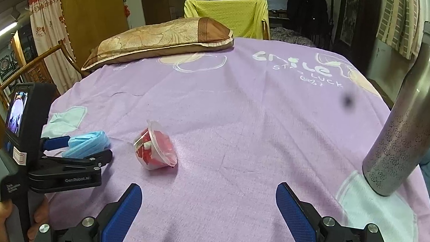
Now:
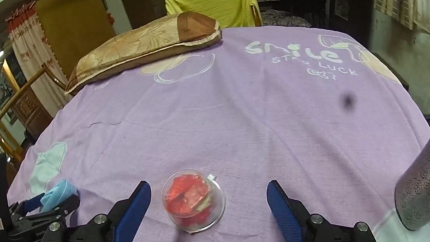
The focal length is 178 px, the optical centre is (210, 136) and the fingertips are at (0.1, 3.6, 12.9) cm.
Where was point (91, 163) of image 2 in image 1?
[113, 121]
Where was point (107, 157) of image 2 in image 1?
[130, 117]
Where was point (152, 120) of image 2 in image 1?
[173, 95]
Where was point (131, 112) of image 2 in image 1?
[153, 88]
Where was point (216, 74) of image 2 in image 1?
[227, 70]
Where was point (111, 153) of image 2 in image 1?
[135, 114]
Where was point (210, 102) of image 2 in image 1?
[222, 88]
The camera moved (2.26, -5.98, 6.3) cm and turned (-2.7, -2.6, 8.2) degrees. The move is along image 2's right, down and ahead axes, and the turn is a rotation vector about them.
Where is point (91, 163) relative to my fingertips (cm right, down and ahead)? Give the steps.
Same point in image 1: (113, 121)
Lens distortion: too large to triangulate
Depth ~ 23.2 cm
Right of the camera ~ -18.8 cm
Down from the camera ~ 4.1 cm
From the fingertips = (right, down, depth) - fingertips = (-18.8, 4.1, 23.2) - (0.1, 3.6, 12.9) = (-18.9, 0.5, 10.3) cm
Between the fingers? no
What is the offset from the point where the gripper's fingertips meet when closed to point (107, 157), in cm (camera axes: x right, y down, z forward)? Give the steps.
Same point in image 1: (130, 117)
Lens distortion: too large to triangulate
Depth ~ 23.3 cm
Right of the camera ~ -15.4 cm
Down from the camera ~ 3.1 cm
From the fingertips = (right, down, depth) - fingertips = (-15.4, 3.1, 23.3) - (0.1, 3.6, 12.9) = (-15.5, -0.5, 10.4) cm
Between the fingers? no
